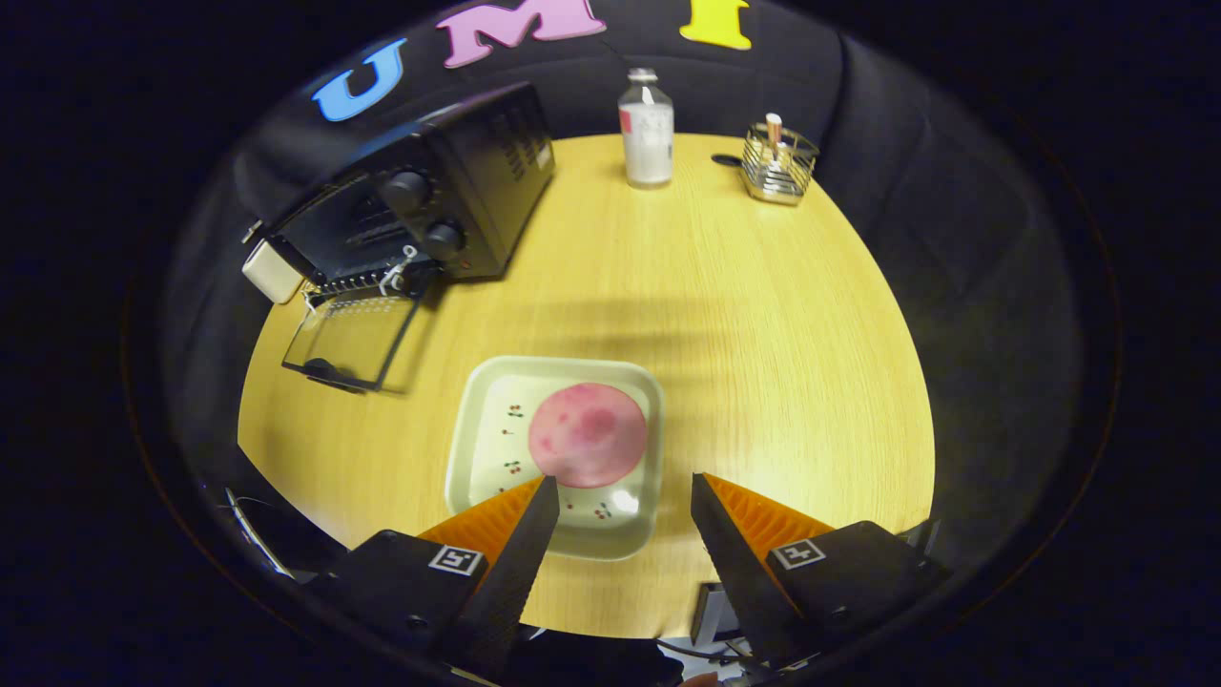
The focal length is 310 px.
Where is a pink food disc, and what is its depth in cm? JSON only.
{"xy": [588, 434], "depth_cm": 20.4}
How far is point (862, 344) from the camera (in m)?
0.209
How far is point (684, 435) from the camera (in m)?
0.204
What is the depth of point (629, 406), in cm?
21.2
